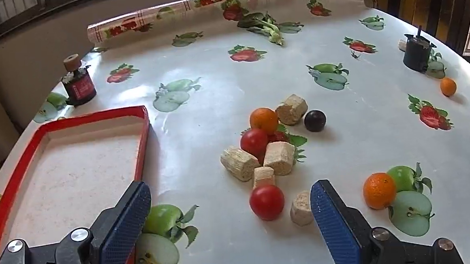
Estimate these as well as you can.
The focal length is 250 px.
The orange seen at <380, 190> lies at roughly 19.6 centimetres from the camera.
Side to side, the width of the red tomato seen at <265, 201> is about 3.1 centimetres.
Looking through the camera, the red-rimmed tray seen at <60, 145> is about 32.8 centimetres away.
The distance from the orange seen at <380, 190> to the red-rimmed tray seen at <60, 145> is 42.9 centimetres.
